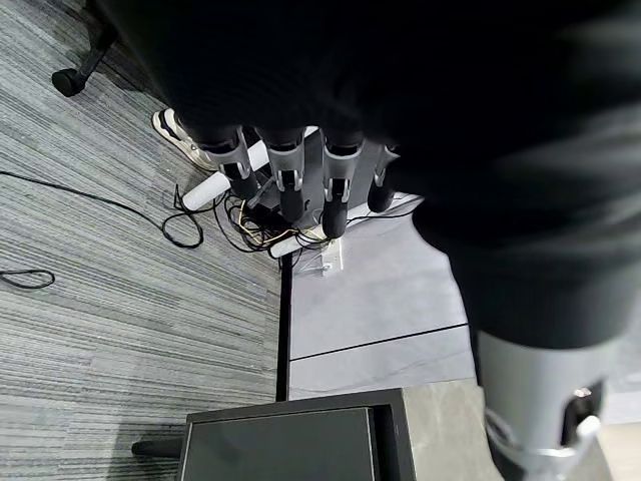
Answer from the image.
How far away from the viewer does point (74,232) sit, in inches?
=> 25.6 in
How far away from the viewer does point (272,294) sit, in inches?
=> 42.1 in
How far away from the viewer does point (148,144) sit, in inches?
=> 34.0 in
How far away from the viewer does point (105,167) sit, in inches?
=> 29.4 in
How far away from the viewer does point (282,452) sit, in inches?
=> 15.1 in
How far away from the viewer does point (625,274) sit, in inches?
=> 2.5 in
